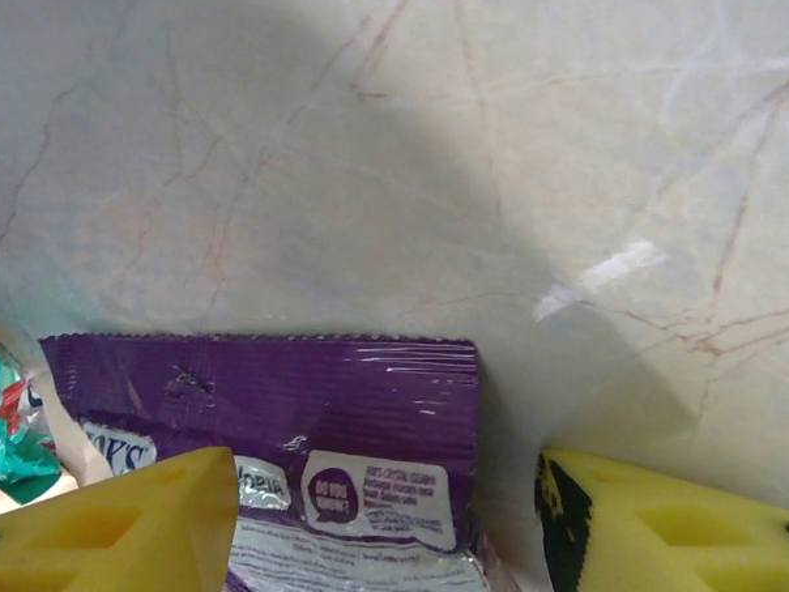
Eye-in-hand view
[INFO] the teal packet at pixel (11,448) forward separation from the fingertips along the gripper's pointing direction: 0.086 m
[INFO] the purple packet at pixel (350,431) depth value: 0.090 m
[INFO] planar fingertip move to the purple packet at pixel (350,431): Left by 0.006 m, up by 0.009 m
[INFO] hand lateral shift for the teal packet at pixel (11,448): Left by 0.151 m
